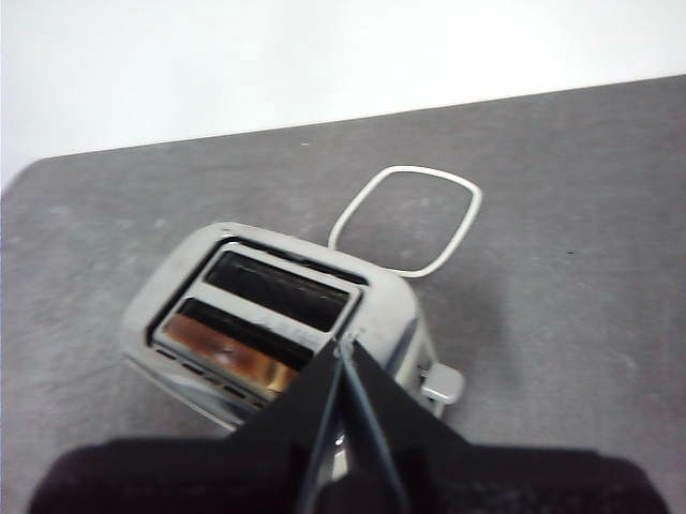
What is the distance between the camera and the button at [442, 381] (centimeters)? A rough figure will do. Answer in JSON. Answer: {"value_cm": 37}
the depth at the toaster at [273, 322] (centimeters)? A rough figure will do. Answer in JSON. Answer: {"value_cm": 37}
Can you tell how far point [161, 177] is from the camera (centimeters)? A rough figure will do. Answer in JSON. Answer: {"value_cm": 85}
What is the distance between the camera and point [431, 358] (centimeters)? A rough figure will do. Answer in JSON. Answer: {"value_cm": 38}
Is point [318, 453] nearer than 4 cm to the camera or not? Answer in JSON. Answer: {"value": false}
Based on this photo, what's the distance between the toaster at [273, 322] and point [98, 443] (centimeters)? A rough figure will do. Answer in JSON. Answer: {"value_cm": 35}
